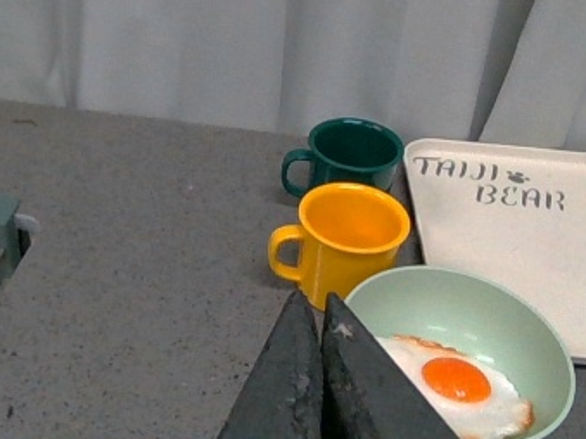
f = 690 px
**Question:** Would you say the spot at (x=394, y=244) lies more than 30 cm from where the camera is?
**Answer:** Yep.

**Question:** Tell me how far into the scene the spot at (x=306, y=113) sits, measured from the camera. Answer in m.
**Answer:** 0.684 m, roughly.

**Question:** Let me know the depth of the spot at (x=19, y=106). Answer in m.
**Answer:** Looks like 0.699 m.

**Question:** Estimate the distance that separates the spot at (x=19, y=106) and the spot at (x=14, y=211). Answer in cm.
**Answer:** 19.6 cm

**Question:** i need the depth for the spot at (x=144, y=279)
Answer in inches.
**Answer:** 19.8 in.

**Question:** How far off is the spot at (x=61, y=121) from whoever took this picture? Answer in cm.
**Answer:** 67.9 cm or so.

